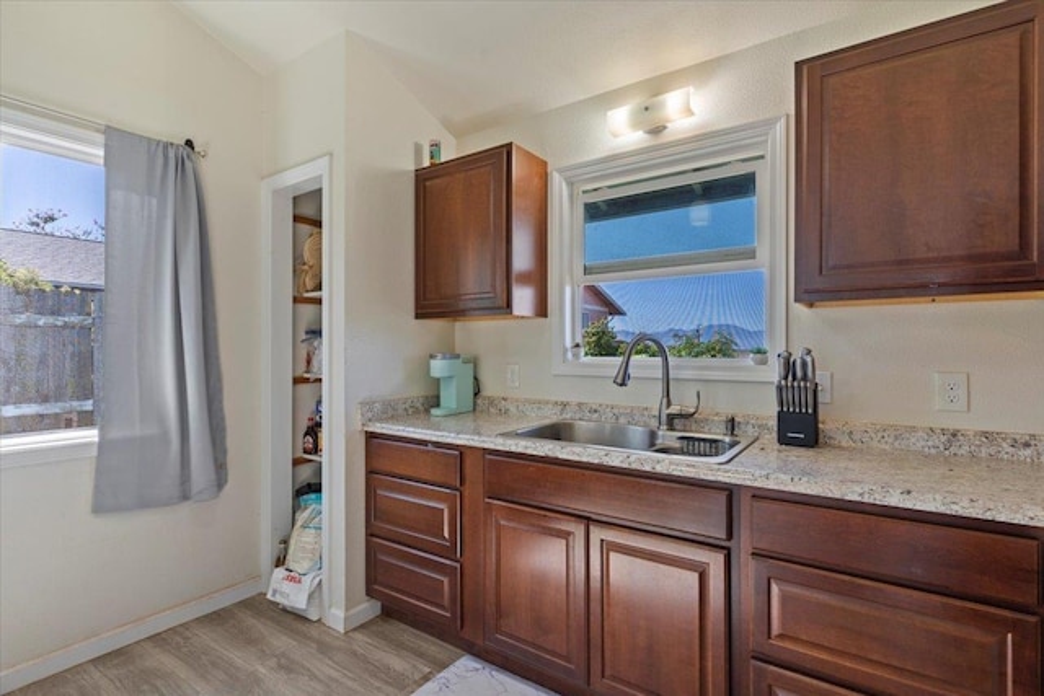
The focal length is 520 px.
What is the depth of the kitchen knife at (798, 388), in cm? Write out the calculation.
Edge pixels: (796, 357), (798, 411)
Real size across the line of sight ~ 18.1 cm
Size in pixels = sqrt((798 - 796)**2 + (411 - 357)**2) = 54 px
Depth = focal length * real size / size in pixels = 520 * 18.1 / 54 = 174.3 cm
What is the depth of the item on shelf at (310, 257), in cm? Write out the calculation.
Edge pixels: (312, 230), (311, 293)
Real size across the line of sight ~ 34.1 cm
Size in pixels = sqrt((312 - 311)**2 + (293 - 230)**2) = 63 px
Depth = focal length * real size / size in pixels = 520 * 34.1 / 63 = 281.5 cm
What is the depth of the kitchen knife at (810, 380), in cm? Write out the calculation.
Edge pixels: (806, 347), (814, 413)
Real size across the line of sight ~ 22.0 cm
Size in pixels = sqrt((814 - 806)**2 + (413 - 347)**2) = 66 px
Depth = focal length * real size / size in pixels = 520 * 22.0 / 66 = 173.3 cm
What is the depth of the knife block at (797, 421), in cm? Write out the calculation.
Edge pixels: (813, 395), (813, 447)
Real size across the line of sight ~ 17.5 cm
Size in pixels = 447 - 395 = 52 px
Depth = focal length * real size / size in pixels = 520 * 17.5 / 52 = 175.0 cm
